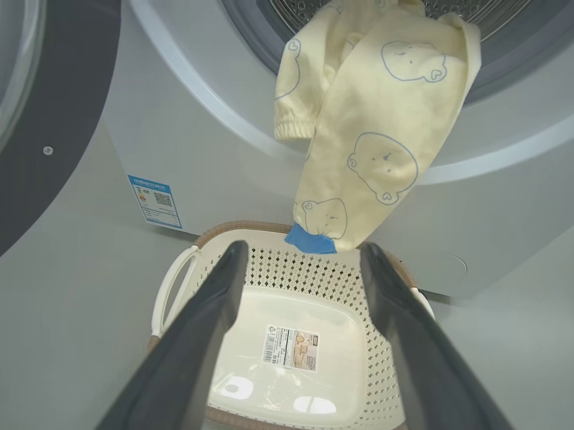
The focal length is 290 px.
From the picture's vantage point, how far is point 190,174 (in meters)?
0.398

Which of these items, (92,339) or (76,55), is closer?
(76,55)

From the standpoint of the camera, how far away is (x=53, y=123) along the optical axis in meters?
0.223

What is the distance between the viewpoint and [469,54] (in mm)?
232

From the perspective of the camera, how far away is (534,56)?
22.1 centimetres

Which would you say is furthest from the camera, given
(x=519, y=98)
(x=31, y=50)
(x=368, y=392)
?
(x=368, y=392)

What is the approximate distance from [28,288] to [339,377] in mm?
488

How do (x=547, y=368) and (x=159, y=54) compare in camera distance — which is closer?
(x=159, y=54)

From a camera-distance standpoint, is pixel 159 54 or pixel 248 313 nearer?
pixel 159 54

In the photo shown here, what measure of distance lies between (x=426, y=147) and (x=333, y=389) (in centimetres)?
33.9

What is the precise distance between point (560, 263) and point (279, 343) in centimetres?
62.7

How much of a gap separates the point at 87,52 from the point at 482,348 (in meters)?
0.629

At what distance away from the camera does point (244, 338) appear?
0.445m

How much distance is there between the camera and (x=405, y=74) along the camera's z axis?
0.836ft

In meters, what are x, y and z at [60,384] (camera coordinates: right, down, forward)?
(-0.301, 0.226, 0.394)

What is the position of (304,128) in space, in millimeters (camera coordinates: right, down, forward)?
(18, -87, 290)

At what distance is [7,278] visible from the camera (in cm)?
46.5

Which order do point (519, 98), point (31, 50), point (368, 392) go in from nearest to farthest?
point (31, 50) → point (519, 98) → point (368, 392)

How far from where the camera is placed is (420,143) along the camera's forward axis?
0.256m

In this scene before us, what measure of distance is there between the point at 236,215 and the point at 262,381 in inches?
9.30

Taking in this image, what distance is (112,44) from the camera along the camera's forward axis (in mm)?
233

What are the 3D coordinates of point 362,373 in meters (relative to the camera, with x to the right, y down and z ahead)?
(0.107, 0.225, 0.413)

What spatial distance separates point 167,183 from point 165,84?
15.8cm
